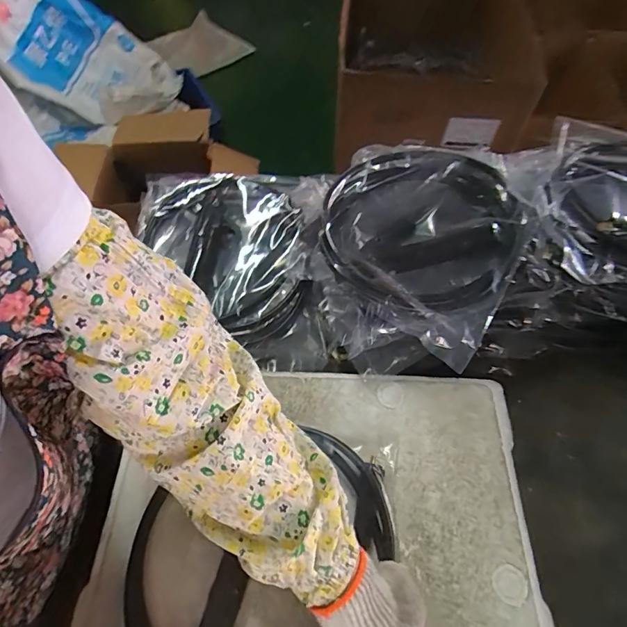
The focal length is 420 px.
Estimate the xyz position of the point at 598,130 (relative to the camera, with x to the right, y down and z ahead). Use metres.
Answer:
(0.384, -0.247, 0.568)

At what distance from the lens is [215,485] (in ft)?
0.886

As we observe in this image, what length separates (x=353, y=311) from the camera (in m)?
0.468

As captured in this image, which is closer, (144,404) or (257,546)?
(144,404)

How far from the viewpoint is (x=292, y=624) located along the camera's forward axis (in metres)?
0.360

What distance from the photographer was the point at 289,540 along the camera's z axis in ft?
0.917

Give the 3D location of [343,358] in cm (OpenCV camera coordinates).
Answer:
(3.6, 5.5, 52.1)

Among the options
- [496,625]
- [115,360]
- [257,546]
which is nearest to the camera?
[115,360]

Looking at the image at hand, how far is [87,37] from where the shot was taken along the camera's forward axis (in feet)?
5.605

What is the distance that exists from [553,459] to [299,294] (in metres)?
0.356

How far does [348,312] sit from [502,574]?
11.17 inches

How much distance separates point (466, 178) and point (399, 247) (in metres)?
0.147

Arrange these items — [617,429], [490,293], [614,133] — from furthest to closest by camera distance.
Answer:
[614,133] > [617,429] > [490,293]

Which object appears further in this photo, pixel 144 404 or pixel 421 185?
pixel 421 185

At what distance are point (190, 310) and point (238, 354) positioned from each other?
0.208 feet

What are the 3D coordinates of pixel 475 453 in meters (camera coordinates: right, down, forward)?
(0.164, 0.142, 0.428)

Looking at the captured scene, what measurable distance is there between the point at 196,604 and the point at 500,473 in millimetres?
305

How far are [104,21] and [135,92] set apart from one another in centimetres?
27.1

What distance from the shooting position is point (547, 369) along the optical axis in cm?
52.6

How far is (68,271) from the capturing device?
208 mm

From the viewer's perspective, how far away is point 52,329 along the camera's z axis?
212 mm

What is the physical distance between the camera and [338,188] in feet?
1.572

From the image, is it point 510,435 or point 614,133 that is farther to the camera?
point 614,133
